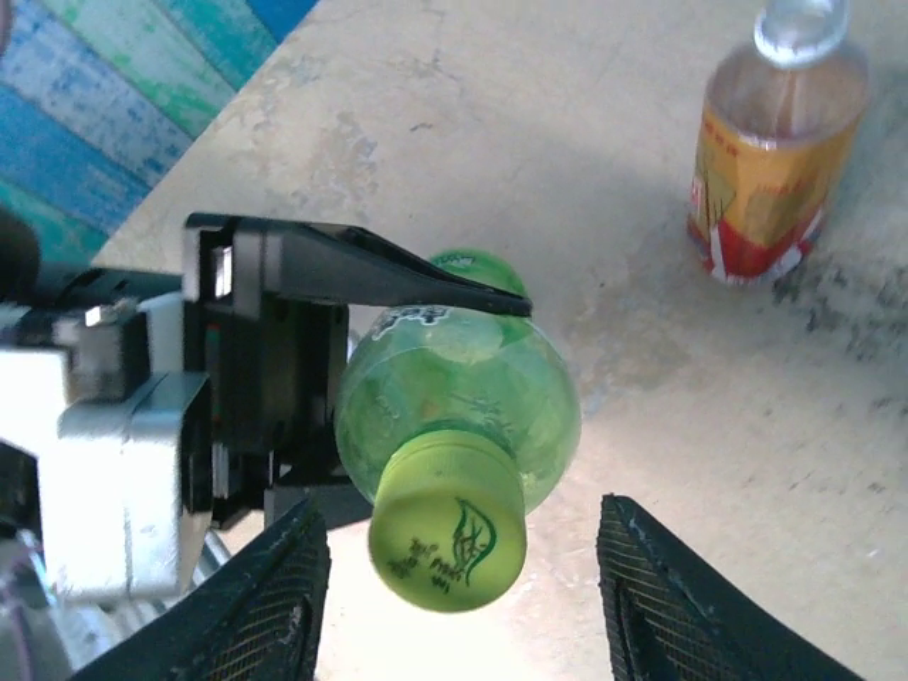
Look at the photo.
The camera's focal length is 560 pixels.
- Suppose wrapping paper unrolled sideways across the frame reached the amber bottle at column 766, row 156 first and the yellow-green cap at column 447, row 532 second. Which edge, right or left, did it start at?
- Right
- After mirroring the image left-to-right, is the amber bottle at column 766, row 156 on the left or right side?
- Left
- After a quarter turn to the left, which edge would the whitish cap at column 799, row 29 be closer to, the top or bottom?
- Top
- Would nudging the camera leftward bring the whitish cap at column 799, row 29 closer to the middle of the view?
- No
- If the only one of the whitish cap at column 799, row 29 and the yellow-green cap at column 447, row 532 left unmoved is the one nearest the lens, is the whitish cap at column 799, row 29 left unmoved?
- No
